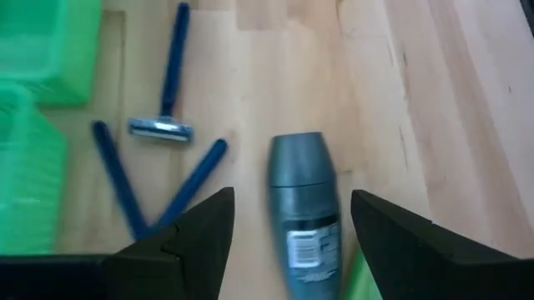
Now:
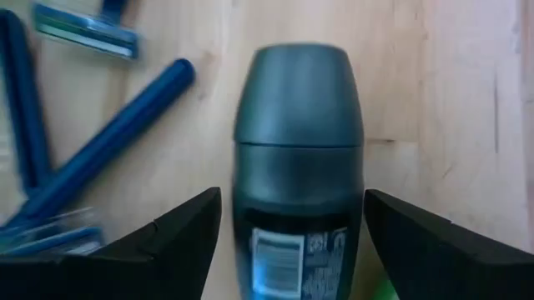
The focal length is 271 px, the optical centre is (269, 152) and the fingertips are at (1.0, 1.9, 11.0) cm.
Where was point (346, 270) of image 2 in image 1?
[339, 246]
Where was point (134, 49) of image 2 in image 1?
[189, 136]
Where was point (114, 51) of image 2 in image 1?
[177, 139]
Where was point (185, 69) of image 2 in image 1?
[224, 145]
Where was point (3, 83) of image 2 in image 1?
[105, 167]
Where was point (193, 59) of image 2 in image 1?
[225, 137]
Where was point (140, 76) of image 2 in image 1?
[191, 151]
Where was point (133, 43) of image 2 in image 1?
[188, 133]
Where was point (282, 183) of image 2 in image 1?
[299, 204]
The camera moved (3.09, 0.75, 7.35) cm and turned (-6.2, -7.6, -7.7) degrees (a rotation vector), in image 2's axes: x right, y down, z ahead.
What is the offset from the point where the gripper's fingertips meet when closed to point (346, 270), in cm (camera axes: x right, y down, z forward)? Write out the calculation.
In image 1: (339, 246)
Lens distortion: small
Without the rotation = (339, 246) rotated by (6.2, 7.6, 7.7) degrees = (364, 228)
Parallax in y = 228 - 270 = -42 px
Pixels from centre = 228 - 152 = 76 px
Depth = (focal length * move down - pixels from centre * move ahead) / parallax = (271 * 0.75 - 76 * 7.35) / (-42) = (203.25 - 558.6) / (-42) = -355.35 / (-42) = 8.5 cm
Right of the camera = (x - centre x) * depth / focal length = (346 - 269) * 8.5 / 271 = 2.4 cm
Down from the camera = (y - centre y) * depth / focal length = (270 - 152) * 8.5 / 271 = 3.7 cm
Offset = (right, down, depth) - fingertips = (2.4, 3.7, 8.5) - (1.0, 1.9, 11.0) = (1.4, 1.8, -2.5) cm
Is that point where the fingertips would close? maybe
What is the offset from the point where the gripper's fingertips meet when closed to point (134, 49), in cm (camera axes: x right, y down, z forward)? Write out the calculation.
In image 1: (189, 136)
Lens distortion: small
Without the rotation = (189, 136) rotated by (6.2, 7.6, 7.7) degrees = (231, 99)
Parallax in x = 231 - 134 = 97 px
Pixels from centre = 231 - 269 = -38 px
Depth = (focal length * move right - pixels from centre * move ahead) / parallax = (271 * 3.09 - (-38) * 7.35) / 97 = (837.39 - (-279.3)) / 97 = 1116.69 / 97 = 11.5 cm
Right of the camera = (x - centre x) * depth / focal length = (134 - 269) * 11.5 / 271 = -5.7 cm
Down from the camera = (y - centre y) * depth / focal length = (49 - 152) * 11.5 / 271 = -4.4 cm
Offset = (right, down, depth) - fingertips = (-5.7, -4.4, 11.5) - (1.0, 1.9, 11.0) = (-6.7, -6.3, 0.5) cm
Is that point where the fingertips would close? no
